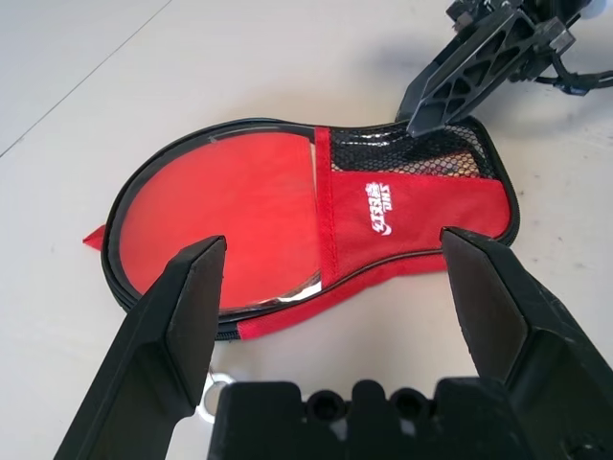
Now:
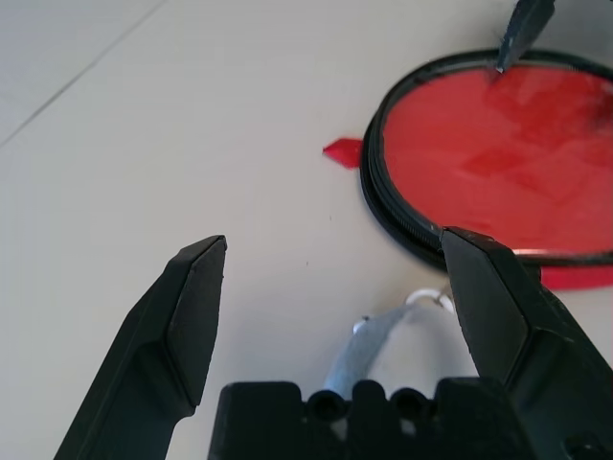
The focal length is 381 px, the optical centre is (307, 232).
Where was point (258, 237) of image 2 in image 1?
hidden
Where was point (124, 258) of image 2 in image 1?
[37, 354]
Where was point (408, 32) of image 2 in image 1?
[315, 108]
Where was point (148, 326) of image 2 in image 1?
on the gripper
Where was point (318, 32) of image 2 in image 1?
[234, 111]
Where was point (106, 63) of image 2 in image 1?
[30, 148]
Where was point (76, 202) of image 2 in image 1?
out of view
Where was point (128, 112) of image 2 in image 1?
[49, 198]
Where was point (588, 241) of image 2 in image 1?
hidden
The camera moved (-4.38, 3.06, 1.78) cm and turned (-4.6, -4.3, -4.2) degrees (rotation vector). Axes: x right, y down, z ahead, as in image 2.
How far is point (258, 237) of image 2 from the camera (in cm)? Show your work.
In image 1: hidden, so can't triangulate
Depth ≈ 24.4 cm
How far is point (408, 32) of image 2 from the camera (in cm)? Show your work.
In image 1: (315, 108)
Lens distortion: small
Corrected for the turn = (315, 108) rotated by (4.6, 4.3, 4.2) degrees = (355, 74)
Parallax in x = 355 − 408 = -53 px
Pixels from centre = 355 − 307 = 48 px
Depth = (focal length × move right − pixels from centre × move ahead) ÷ parallax = (381 × (-4.38) − 48 × 1.78) ÷ (-53) = (-1668.78 − 85.44) ÷ (-53) = -1754.22 ÷ (-53) = 33.1 cm
